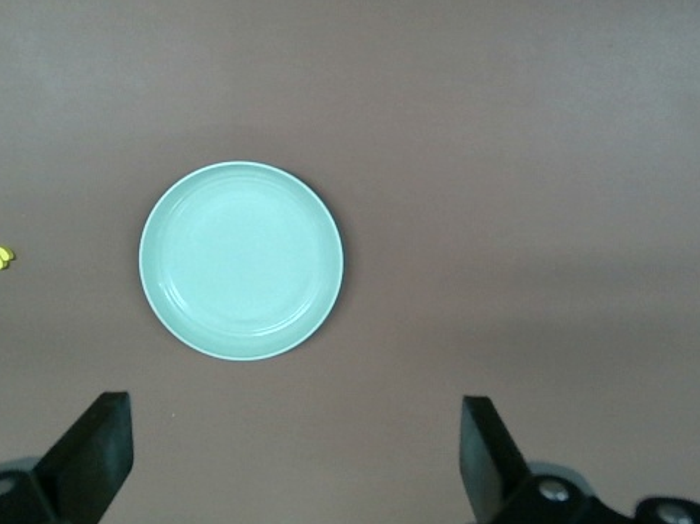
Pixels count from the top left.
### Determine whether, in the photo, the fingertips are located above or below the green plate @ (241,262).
Below.

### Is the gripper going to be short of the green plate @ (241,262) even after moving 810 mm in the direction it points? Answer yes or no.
No.

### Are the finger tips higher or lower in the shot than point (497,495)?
Higher.

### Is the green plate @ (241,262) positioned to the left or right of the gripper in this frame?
Left.

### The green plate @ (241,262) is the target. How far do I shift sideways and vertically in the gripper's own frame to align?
84 mm left and 46 mm down.

